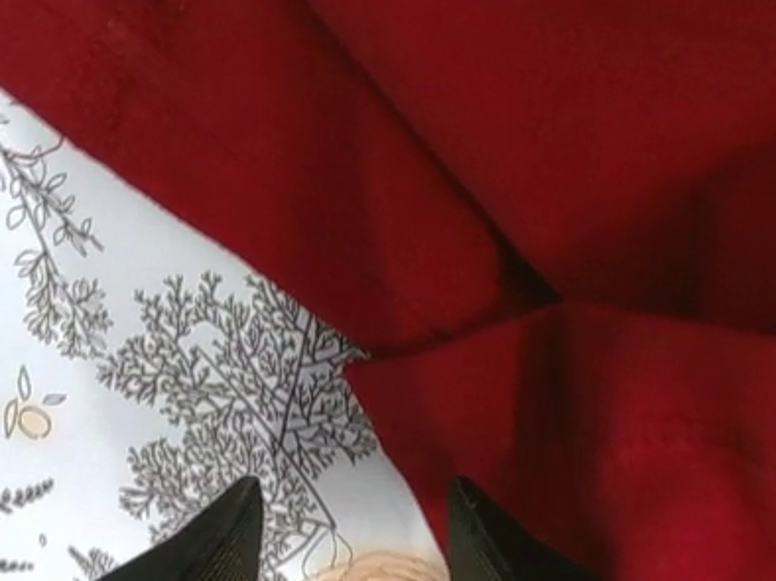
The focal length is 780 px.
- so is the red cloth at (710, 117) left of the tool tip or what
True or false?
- False
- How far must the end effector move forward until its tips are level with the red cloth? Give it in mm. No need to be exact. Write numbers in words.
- Nine millimetres
